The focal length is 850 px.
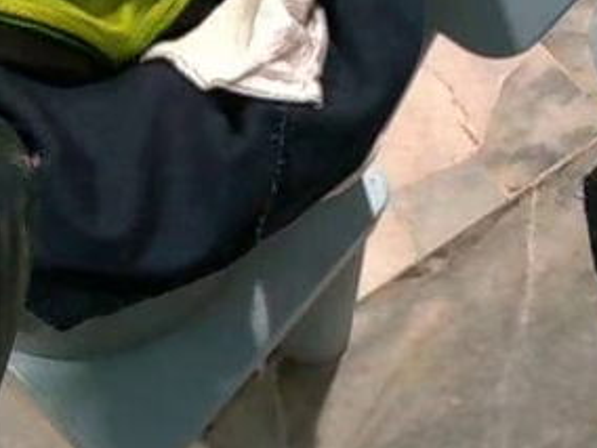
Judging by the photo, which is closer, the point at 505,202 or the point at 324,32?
the point at 324,32

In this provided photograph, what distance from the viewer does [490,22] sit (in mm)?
452

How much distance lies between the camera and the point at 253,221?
260 millimetres

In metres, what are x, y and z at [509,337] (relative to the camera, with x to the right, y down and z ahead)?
(0.224, 0.119, 0.931)

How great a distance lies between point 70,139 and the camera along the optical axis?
0.260m

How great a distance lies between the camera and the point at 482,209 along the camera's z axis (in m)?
0.988

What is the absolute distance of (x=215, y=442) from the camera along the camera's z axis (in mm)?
839

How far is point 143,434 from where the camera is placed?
1.822 feet

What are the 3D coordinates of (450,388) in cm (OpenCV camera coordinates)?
(15.5, 16.6, 89.9)

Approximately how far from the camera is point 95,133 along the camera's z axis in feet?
0.867

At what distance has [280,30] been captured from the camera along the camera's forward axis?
268mm

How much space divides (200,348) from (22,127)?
0.335m

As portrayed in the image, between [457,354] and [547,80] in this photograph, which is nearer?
[457,354]

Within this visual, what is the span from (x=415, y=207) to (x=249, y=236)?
730 millimetres

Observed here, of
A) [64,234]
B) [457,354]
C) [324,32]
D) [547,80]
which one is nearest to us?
[64,234]

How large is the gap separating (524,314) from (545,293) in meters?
0.039

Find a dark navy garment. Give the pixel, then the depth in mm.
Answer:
[190, 152], 256 mm

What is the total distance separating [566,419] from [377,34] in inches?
28.04
